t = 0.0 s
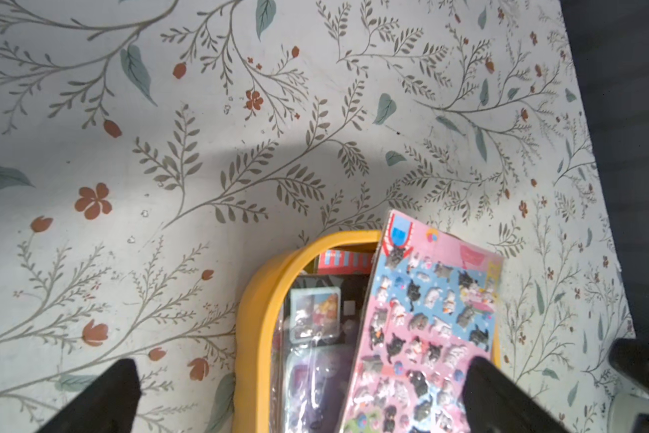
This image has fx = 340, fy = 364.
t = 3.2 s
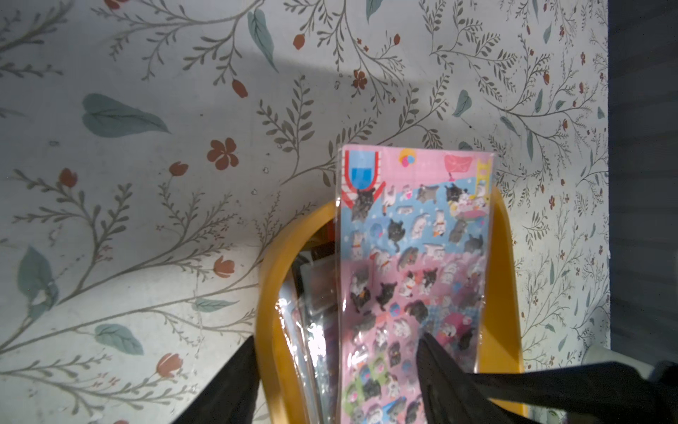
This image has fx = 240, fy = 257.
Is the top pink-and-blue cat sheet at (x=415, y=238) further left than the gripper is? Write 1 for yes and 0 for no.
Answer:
0
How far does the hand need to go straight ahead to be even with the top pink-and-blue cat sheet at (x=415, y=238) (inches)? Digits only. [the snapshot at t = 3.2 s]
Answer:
1.2
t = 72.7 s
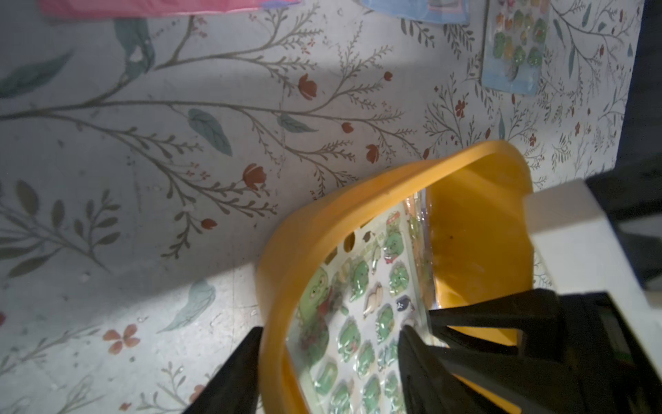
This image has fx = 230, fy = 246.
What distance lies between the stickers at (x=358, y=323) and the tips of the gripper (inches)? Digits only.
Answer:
1.1
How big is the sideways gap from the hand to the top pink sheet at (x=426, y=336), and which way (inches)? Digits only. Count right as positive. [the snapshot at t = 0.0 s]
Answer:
2.6
